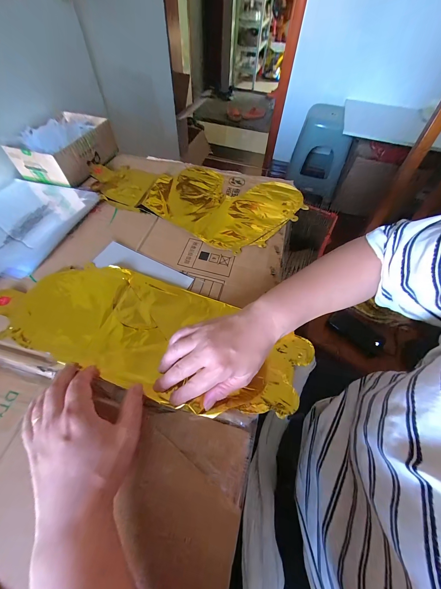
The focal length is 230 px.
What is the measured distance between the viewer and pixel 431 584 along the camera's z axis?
137mm

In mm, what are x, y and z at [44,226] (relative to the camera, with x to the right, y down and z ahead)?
(-314, -121, 409)

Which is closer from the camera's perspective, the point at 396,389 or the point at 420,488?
the point at 420,488

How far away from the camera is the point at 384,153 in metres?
1.486

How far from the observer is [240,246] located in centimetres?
41.1

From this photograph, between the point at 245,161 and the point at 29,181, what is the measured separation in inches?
74.20

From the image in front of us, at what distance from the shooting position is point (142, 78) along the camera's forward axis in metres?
1.048

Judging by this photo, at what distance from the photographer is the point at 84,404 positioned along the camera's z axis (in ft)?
0.719

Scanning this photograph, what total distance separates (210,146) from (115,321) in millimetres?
1944

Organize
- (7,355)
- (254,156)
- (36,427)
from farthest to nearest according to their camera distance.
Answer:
(254,156)
(7,355)
(36,427)

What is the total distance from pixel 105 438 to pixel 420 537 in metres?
0.245

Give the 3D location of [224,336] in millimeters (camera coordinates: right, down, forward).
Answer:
(4, 46, 252)

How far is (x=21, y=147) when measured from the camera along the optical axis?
1.444ft

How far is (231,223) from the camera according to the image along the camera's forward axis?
1.489 ft

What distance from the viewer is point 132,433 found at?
216mm

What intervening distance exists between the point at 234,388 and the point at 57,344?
0.237 metres

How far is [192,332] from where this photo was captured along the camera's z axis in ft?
0.897

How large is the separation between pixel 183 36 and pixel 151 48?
1008mm

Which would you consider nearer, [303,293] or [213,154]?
[303,293]

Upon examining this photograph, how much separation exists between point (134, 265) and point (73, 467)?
26.3 centimetres

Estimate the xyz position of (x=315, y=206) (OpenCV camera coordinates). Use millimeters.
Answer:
(377, -350, 910)

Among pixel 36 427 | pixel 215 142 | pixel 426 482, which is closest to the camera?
pixel 426 482

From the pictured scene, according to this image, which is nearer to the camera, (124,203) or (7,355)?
(7,355)
